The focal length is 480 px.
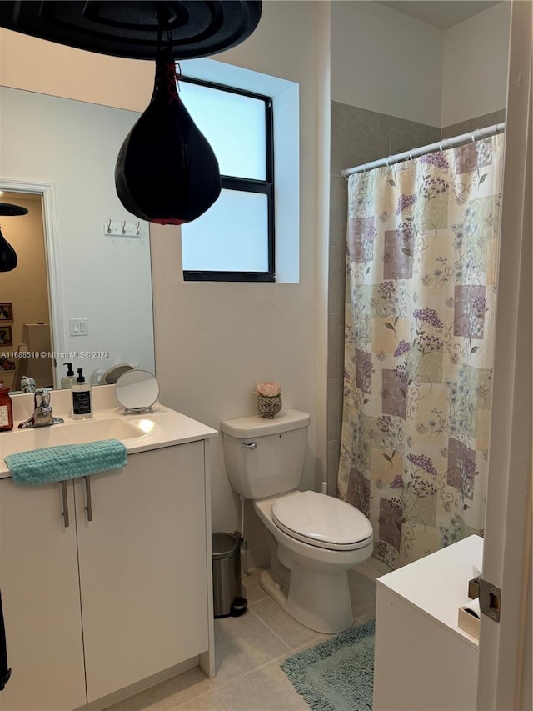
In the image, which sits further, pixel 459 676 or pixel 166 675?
pixel 166 675

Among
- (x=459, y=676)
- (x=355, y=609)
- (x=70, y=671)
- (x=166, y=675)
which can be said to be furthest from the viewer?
(x=355, y=609)

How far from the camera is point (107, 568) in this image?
57.3 inches

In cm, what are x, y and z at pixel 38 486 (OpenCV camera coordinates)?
(-62, 36, 131)

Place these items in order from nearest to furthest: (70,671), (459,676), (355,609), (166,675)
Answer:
(459,676), (70,671), (166,675), (355,609)

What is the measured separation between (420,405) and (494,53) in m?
1.73

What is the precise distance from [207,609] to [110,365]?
959mm

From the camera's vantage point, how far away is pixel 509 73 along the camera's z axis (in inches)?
25.1

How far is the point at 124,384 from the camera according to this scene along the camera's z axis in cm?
187

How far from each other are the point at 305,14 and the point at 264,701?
2784mm

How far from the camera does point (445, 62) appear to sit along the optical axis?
8.41 feet

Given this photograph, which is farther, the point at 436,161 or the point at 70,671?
the point at 436,161

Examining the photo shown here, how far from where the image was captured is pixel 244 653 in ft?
5.96

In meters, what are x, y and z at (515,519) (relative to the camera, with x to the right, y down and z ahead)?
(0.34, 0.22, 0.66)

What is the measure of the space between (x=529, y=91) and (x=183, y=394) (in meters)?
1.70

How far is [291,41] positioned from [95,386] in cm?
177

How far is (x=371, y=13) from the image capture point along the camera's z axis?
7.54ft

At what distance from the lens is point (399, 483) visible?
2254 millimetres

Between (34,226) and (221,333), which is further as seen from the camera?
(221,333)

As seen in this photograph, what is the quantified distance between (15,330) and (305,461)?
4.82 feet

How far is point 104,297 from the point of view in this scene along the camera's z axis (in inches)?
73.6

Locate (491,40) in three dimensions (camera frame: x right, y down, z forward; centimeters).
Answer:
(109, -152, 233)

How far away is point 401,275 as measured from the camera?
7.03 ft
